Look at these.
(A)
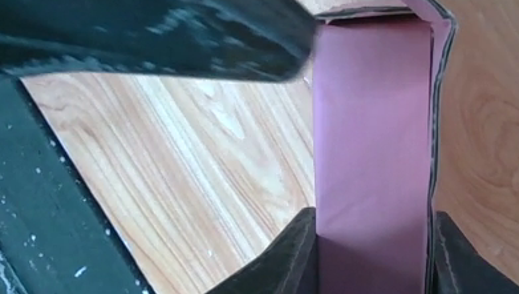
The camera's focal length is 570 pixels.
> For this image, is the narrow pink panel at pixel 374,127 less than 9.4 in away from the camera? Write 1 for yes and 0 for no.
1
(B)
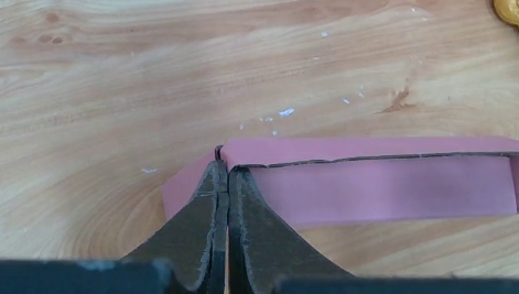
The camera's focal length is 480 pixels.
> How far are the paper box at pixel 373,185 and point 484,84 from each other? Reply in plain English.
Straight line: 7.2 in.
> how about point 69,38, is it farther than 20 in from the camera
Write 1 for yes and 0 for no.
0
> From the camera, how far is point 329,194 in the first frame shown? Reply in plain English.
Approximately 4.5 in.
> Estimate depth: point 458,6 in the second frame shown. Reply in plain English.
12.4 in from the camera.
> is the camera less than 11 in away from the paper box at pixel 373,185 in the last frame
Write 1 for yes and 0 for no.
1
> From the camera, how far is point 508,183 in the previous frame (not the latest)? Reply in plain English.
About 7.0 in.
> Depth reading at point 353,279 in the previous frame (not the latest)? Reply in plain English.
4.5 in from the camera.
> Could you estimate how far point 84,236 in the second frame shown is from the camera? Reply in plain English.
It's about 8.2 in away.
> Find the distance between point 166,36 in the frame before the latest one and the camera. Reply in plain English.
That's 2.8 in.
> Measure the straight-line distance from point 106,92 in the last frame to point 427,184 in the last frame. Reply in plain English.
Just about 5.7 in.
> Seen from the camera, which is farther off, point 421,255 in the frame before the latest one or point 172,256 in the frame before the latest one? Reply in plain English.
Point 172,256 in the frame before the latest one.
